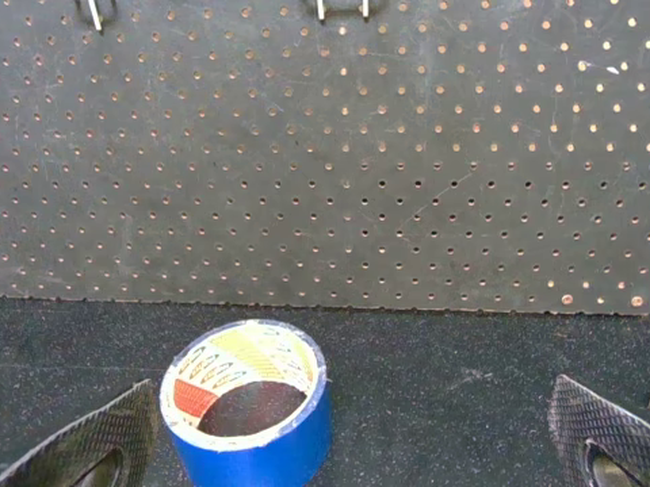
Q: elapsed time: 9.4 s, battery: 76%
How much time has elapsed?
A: The elapsed time is 9.4 s.
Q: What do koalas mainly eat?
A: Koalas mainly eat eucalyptus leaves.
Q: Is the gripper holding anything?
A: No, nothing
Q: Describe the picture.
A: A roll of blue tape sits on a dark speckled surface between two gripper fingers, in front of a grey board full of small holes.
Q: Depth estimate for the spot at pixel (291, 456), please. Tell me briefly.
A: Somewhere near 22 centimetres.
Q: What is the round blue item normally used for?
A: Sticking or sealing things
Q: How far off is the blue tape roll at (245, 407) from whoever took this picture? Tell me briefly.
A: Roughly 28 centimetres from the viewpoint.
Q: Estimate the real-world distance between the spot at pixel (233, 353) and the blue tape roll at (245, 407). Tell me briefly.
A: My estimate is 4 centimetres.
